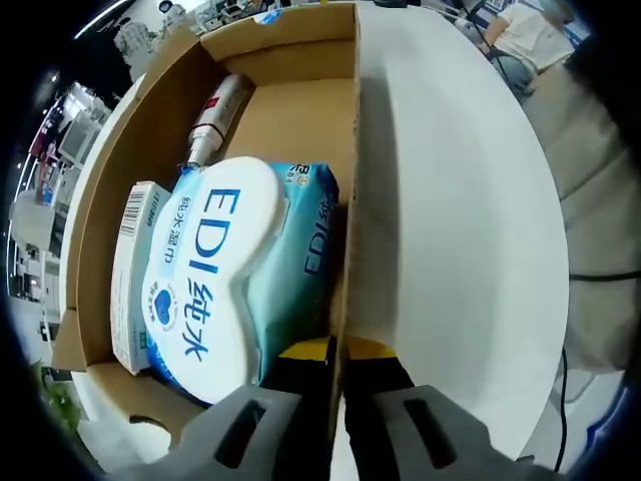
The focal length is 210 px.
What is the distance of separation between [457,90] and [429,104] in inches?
2.33

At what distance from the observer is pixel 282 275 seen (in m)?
0.08

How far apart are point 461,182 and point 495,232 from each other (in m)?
0.05

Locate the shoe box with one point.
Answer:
(353,180)

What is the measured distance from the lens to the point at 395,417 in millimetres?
44

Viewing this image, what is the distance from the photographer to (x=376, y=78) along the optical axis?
6.50 inches

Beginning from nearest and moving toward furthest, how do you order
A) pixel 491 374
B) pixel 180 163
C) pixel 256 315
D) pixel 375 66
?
pixel 256 315, pixel 491 374, pixel 180 163, pixel 375 66

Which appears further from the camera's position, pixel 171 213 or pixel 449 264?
pixel 449 264

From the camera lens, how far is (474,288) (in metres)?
0.12

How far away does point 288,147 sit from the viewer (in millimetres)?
152

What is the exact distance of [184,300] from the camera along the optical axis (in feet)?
0.23

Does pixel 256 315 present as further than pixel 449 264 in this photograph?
No

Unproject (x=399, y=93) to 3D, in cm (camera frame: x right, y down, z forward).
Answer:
(6.4, -14.4, 15.7)

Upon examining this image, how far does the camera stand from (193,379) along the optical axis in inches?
2.45

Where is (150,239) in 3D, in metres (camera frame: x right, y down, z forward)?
(-0.104, -0.003, 0.088)

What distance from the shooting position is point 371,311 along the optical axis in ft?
0.40

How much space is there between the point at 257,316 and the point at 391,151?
0.455 ft

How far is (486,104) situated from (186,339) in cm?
31.5
